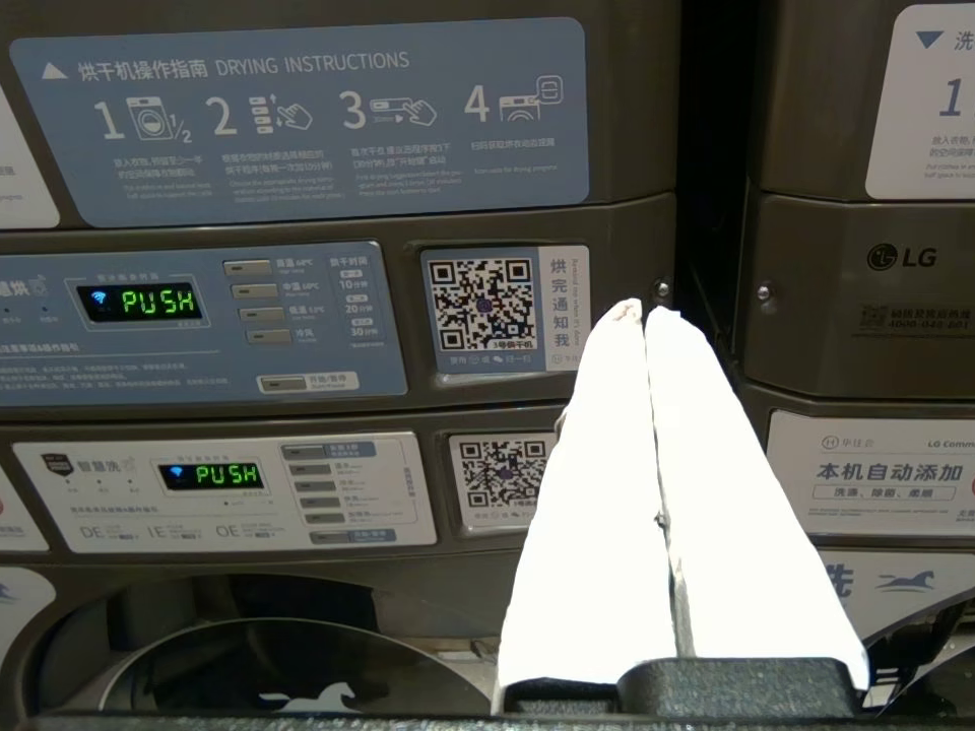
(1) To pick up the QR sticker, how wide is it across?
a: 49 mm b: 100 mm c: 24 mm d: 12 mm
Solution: b
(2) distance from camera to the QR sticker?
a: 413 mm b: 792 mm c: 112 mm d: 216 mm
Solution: a
